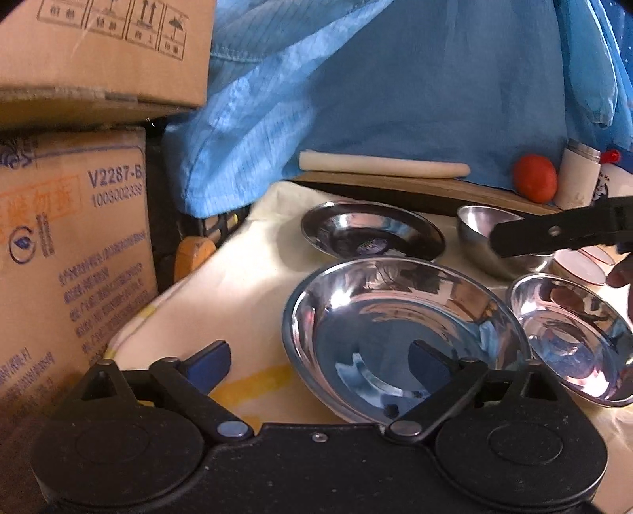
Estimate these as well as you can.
The wooden board located at 435,190 is it farther from camera than the spot at 437,419?
Answer: yes
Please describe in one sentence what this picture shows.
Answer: A black gripper is positioned before several shiny metal bowls on a pale cloth, with cardboard boxes to the left and blue fabric, a rolling pin and a round red object behind them.
The spot at 264,322 vs the tomato located at 534,178: is the first one nearer the camera?
Answer: yes
Distance from camera to the rolling pin located at 384,164: does it exceed 500 mm?
Answer: no
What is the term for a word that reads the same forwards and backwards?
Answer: A palindrome
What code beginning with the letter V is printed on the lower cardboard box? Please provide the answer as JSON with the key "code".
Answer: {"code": "V2287-B"}
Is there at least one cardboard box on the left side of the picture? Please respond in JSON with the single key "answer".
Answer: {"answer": "yes"}
Depth to the flat steel plate located at 372,233, please. Give it in millimeters.
Answer: 351 mm
